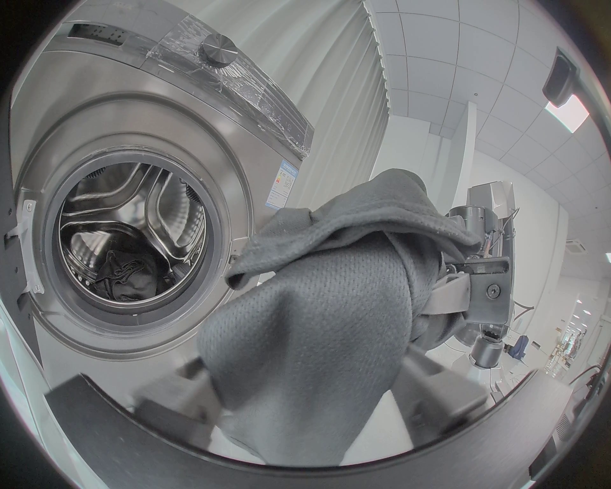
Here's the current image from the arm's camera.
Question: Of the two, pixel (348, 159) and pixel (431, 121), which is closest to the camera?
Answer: pixel (348, 159)

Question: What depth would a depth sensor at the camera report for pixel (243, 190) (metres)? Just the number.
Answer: 0.30

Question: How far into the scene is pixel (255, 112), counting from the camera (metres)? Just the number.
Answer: 0.23

